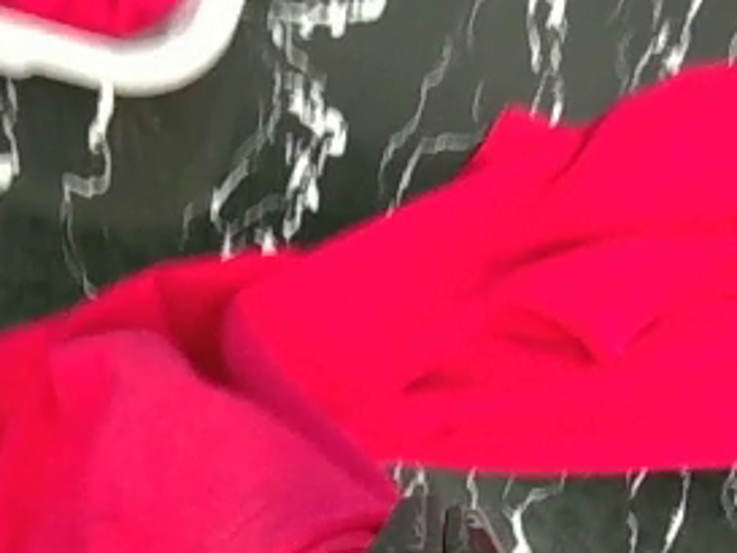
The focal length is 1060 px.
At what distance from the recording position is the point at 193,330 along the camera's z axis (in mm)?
449

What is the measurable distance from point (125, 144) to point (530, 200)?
0.180 m

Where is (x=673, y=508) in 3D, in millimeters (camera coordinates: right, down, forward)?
(146, 111, 486)

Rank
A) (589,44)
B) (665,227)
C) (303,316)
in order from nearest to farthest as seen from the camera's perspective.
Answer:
(303,316), (665,227), (589,44)

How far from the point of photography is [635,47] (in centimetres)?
53.0

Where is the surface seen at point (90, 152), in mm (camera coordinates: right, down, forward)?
(-119, -52, 474)

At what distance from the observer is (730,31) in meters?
0.541

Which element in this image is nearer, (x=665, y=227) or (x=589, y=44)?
(x=665, y=227)

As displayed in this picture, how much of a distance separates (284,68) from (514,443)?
0.200m

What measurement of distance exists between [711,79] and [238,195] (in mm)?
231

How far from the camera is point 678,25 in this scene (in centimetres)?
53.6

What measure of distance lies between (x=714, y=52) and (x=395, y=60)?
166mm

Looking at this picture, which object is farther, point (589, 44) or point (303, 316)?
point (589, 44)

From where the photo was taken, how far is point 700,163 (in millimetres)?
491

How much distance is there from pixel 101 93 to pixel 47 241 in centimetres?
7.0

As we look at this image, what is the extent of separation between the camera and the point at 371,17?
50.9cm

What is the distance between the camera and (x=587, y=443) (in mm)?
469

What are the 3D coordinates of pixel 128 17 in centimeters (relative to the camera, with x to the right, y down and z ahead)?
(-9.6, -10.4, 44.9)

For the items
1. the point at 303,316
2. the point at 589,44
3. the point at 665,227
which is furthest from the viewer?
the point at 589,44

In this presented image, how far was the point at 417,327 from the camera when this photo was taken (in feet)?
1.480

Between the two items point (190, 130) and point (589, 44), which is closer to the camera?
point (190, 130)

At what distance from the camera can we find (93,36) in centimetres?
45.4

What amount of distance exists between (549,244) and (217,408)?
16.7 cm
